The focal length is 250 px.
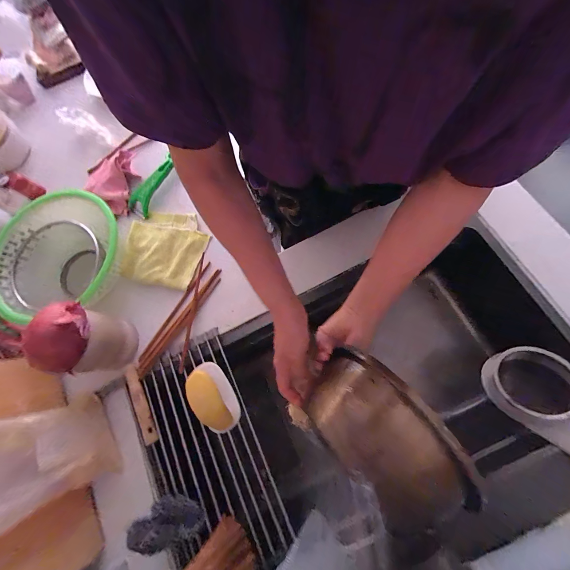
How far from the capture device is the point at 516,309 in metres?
0.498

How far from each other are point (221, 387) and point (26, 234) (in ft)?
1.750

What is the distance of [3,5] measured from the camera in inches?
35.41

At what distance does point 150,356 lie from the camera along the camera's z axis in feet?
1.579

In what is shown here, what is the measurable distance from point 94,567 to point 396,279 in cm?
65.5

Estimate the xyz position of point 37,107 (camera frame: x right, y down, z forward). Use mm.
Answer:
(-755, -541, 768)

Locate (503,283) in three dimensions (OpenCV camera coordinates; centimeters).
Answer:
(44.3, -0.3, 51.1)

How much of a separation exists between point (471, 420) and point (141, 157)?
38.26 inches

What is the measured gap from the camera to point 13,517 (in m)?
0.346

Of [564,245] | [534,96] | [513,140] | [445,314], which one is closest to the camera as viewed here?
[534,96]

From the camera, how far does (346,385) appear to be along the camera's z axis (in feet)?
1.031

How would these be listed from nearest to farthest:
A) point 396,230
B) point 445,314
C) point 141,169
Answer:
point 396,230 < point 141,169 < point 445,314

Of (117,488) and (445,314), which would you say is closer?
(117,488)

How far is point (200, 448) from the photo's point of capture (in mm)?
432

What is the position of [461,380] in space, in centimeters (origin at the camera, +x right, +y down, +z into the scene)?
(42.1, 22.9, 60.1)

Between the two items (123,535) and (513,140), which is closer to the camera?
(513,140)

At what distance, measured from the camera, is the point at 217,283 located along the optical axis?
51.7cm

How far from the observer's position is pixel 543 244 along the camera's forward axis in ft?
1.435

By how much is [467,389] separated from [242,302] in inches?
21.73

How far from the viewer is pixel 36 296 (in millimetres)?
528

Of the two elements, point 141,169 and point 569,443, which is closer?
point 569,443

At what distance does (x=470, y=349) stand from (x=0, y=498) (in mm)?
911

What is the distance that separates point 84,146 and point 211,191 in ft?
2.222
